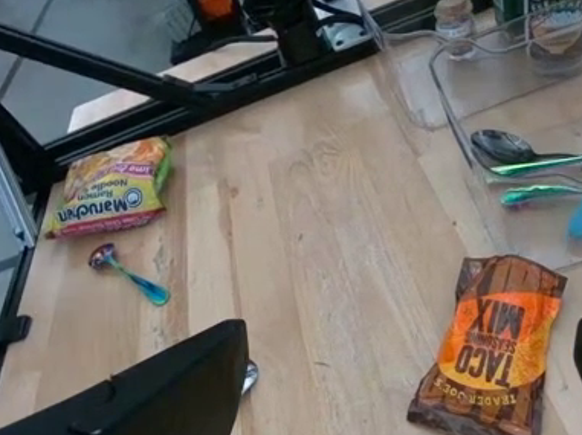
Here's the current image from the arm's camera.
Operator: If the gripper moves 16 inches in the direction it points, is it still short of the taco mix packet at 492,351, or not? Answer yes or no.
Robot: no
